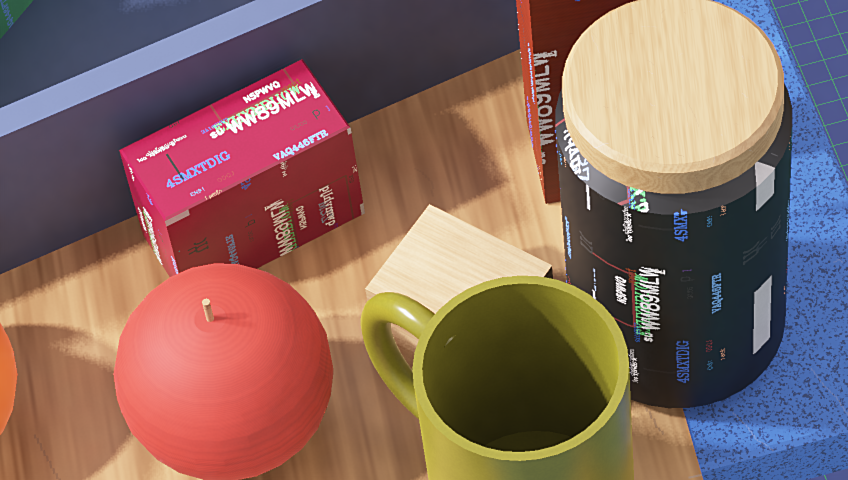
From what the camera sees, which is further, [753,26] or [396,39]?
[396,39]

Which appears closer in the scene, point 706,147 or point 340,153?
point 706,147

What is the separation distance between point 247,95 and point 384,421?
123 millimetres

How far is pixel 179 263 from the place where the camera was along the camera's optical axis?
1065mm

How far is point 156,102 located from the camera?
1.065 metres

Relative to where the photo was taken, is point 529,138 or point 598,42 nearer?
point 598,42

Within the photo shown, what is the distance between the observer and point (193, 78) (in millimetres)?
1064

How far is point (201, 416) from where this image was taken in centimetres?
99.6

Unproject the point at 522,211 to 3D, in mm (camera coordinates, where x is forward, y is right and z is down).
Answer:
(1097, 35, -10)

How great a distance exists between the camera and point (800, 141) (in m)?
1.106

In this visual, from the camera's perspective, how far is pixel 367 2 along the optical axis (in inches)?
42.34

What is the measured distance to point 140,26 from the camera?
1155 millimetres

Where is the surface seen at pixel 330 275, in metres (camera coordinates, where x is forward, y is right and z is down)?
(1.089, -0.033, 0.013)

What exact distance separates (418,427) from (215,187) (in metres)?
0.107

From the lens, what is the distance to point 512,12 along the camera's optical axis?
1118 mm

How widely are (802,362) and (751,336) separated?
43 mm

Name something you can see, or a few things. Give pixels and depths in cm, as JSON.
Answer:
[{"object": "box", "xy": [246, 175], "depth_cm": 104.9}]

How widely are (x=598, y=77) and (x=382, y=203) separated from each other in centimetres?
17.3
